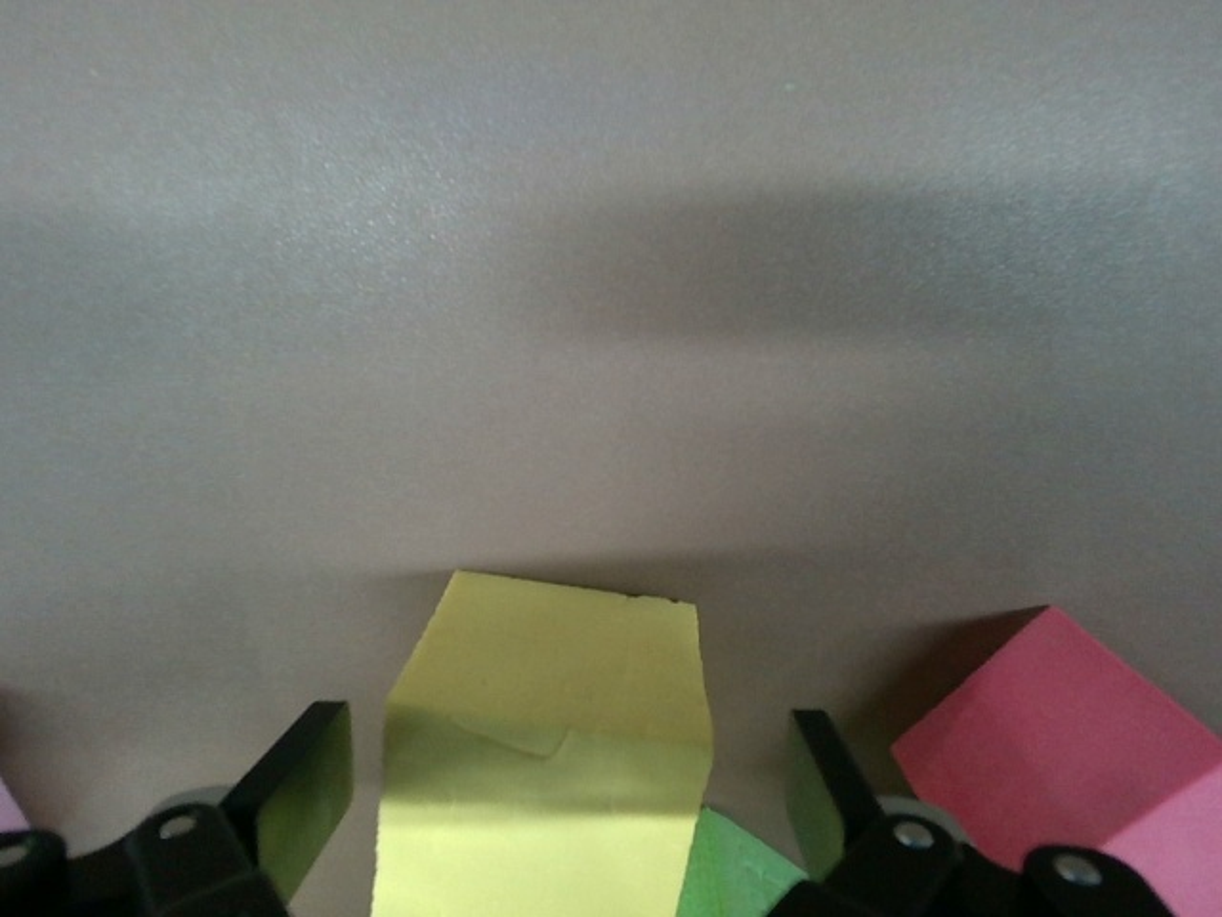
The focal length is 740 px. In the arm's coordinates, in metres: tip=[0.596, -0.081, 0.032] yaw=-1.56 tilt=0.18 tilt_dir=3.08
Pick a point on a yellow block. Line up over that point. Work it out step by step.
Yellow block: at (545, 746)
Where the gripper would land: (570, 746)
Gap right in the image ≈ -0.003 m
Gap up in the image ≈ 0.016 m
Image right, in the arm's axes = (cos(yaw), sin(yaw)) = (cos(-1.56), sin(-1.56)) = (0.011, -1.000)
Image up, in the arm's axes = (-sin(yaw), cos(yaw)) = (1.000, 0.011)
Move = gap right × image right + gap up × image up = -0.003 × (0.011, -1.000) + 0.016 × (1.000, 0.011) = (0.016, 0.003) m
Target = tip + move = (0.596, -0.081) + (0.016, 0.003) = (0.612, -0.078) m
Length of the move = √(0.016² + 0.003²) = 0.016 m
Lined up to begin with (within 0.02 m)? 0.016 < 0.02, so yes
